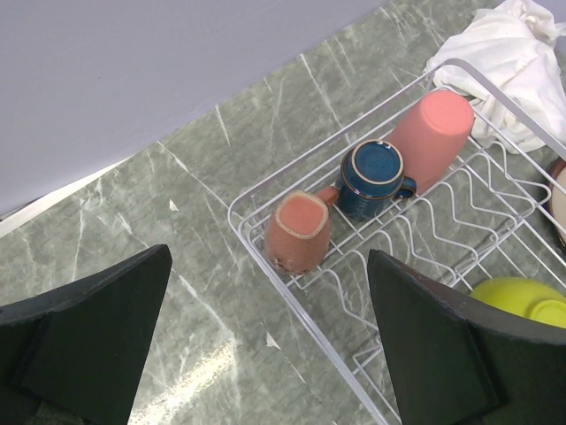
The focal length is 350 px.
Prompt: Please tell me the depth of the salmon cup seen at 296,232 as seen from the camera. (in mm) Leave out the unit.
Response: 297

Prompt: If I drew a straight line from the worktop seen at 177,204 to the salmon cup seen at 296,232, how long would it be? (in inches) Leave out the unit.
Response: 7.6

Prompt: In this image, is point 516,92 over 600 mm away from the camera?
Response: Nope

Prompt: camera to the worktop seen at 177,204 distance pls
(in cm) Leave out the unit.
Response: 42.5

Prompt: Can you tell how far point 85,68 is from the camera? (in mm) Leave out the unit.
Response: 323

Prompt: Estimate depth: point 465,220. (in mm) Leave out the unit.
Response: 430

